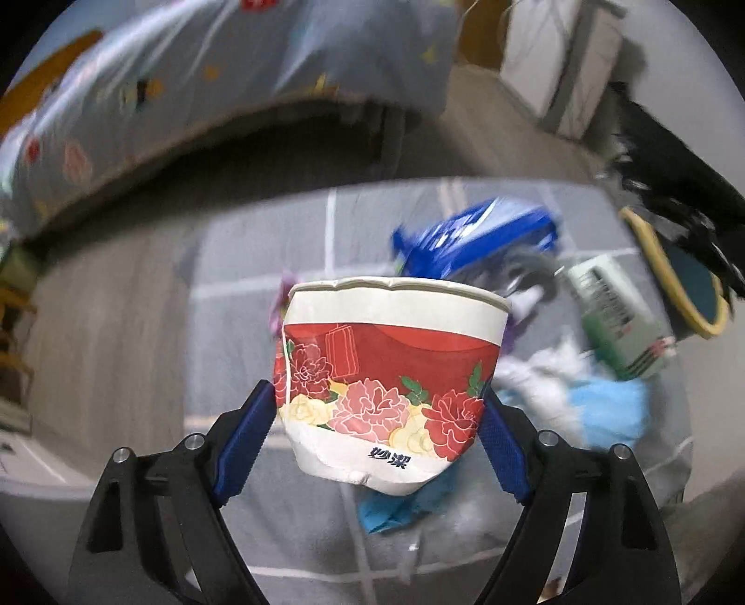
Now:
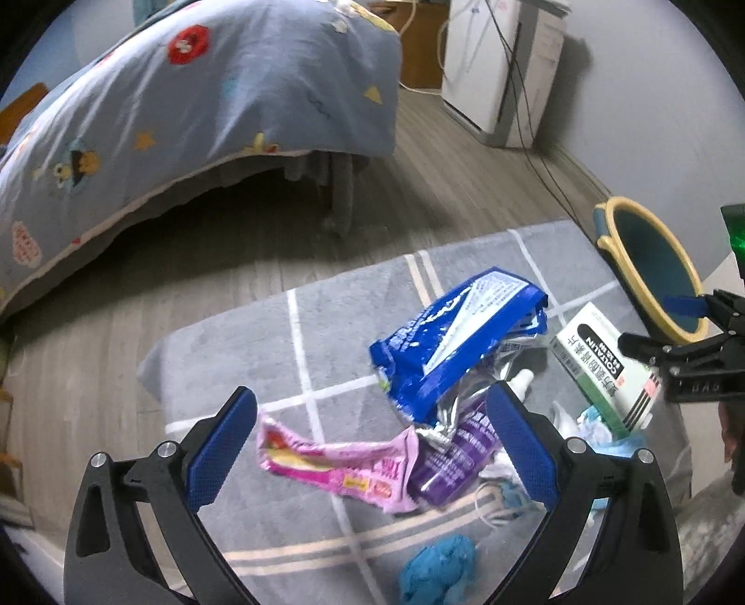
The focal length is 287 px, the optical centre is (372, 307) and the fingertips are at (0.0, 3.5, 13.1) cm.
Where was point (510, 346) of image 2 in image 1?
[518, 259]
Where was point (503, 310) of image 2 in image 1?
[514, 221]
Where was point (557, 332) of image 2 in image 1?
[569, 267]
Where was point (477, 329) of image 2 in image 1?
[488, 231]
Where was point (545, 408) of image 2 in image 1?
[552, 334]
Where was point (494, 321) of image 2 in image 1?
[506, 229]
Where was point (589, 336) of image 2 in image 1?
[601, 278]
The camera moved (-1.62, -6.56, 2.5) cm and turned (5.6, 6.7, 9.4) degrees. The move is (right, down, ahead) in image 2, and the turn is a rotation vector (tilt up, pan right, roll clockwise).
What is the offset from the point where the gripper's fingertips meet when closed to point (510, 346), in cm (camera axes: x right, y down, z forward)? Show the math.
Match in image 1: (518, 259)
Lens distortion: too large to triangulate
Depth ≈ 19.4 cm
Right of the camera ≈ 10.3 cm
Down from the camera ≈ 2.9 cm
Offset = (right, down, depth) − fingertips = (10.3, 2.9, 19.4) − (0.0, 3.5, 13.1) = (10.3, -0.6, 6.3) cm
Between the fingers? no
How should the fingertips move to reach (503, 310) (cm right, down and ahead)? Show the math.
Match in image 1: (514, 221)
Lens distortion: too large to triangulate
Depth ≈ 19.2 cm
Right of the camera ≈ 9.5 cm
Down from the camera ≈ 0.2 cm
Offset = (right, down, depth) − fingertips = (9.5, 0.2, 19.2) − (0.0, 3.5, 13.1) = (9.5, -3.3, 6.1) cm
Between the fingers? no
